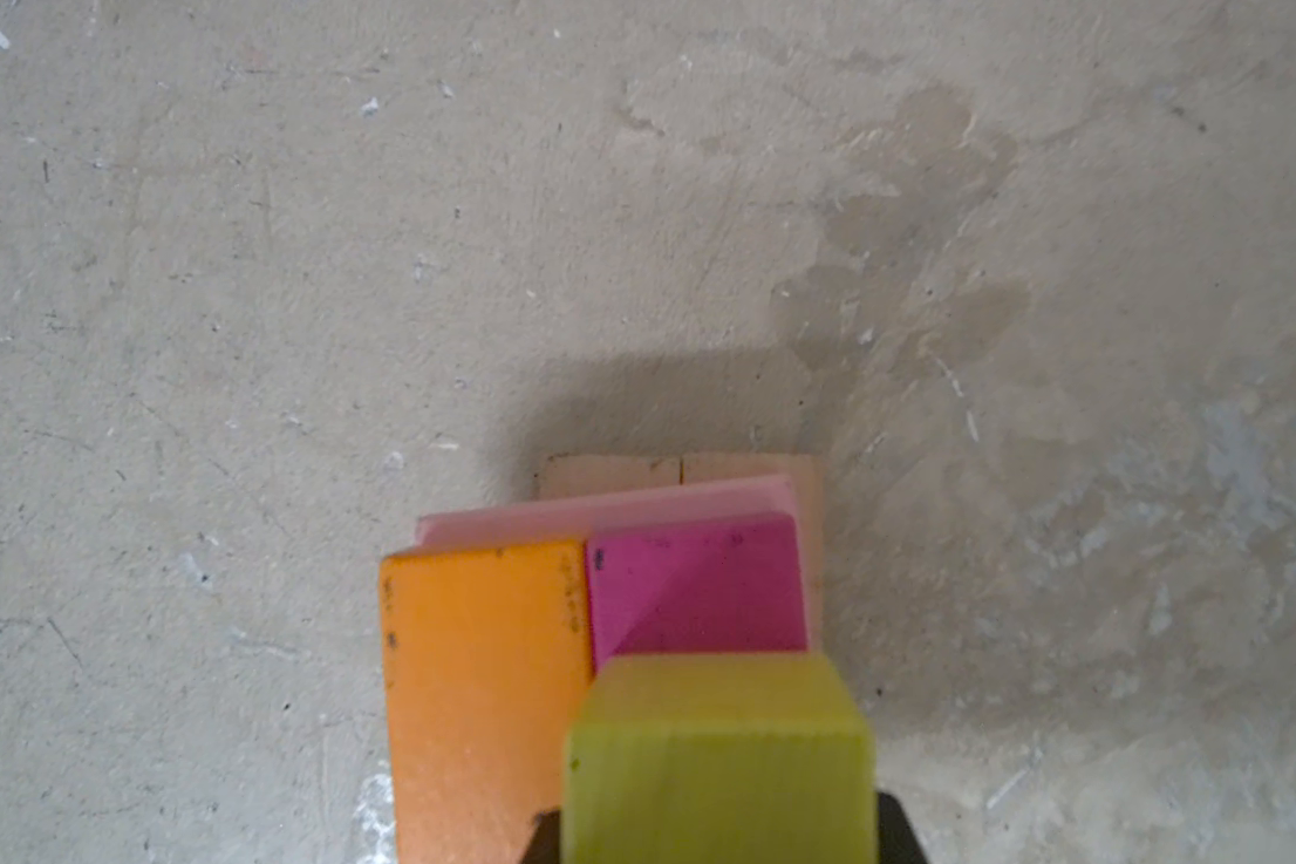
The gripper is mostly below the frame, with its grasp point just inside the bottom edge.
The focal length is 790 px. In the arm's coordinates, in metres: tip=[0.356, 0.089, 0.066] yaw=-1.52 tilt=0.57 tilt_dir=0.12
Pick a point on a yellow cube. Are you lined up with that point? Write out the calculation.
Yellow cube: pixel (717, 740)
Spot straight below the gripper: (687, 855)
Error right in the image ≈ 0.004 m
Error up in the image ≈ 0.019 m
Image right, in the arm's axes = (cos(yaw), sin(yaw)) = (cos(-1.52), sin(-1.52)) = (0.051, -0.999)
Image up, in the arm's axes = (-sin(yaw), cos(yaw)) = (0.999, 0.051)
Move = error right × image right + error up × image up = 0.004 × (0.051, -0.999) + 0.019 × (0.999, 0.051) = (0.019, -0.003) m
Goal = tip + move = (0.356, 0.089) + (0.019, -0.003) = (0.375, 0.086) m
Distance to move = √(0.019² + (-0.003)²) = 0.019 m
Lined up (within 0.02 m)? 0.019 < 0.02, so yes
